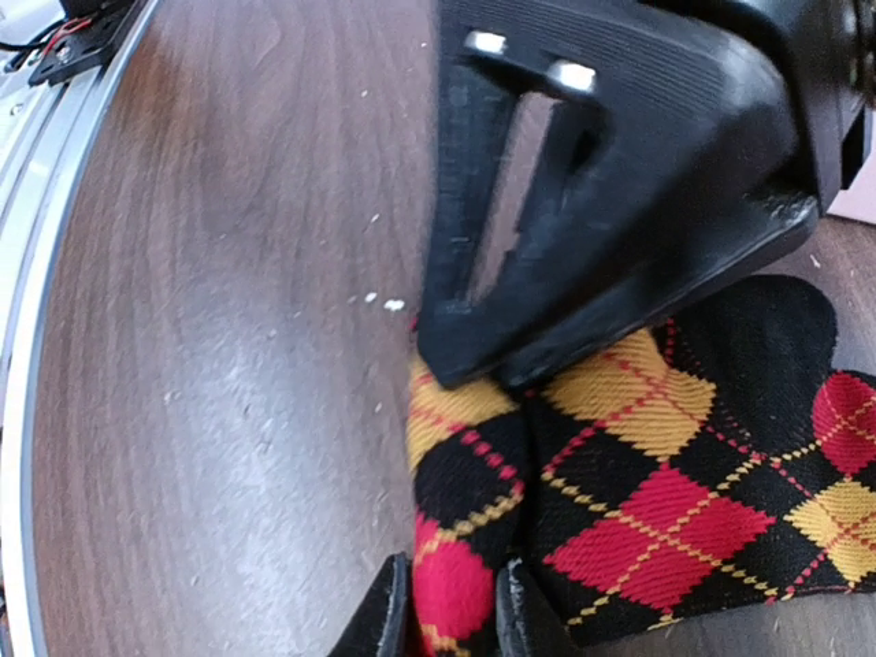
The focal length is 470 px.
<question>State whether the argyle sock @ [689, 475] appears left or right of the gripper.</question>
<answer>Right, as far as I can tell.</answer>
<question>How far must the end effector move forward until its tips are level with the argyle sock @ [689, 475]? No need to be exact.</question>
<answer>Approximately 1 centimeter.</answer>
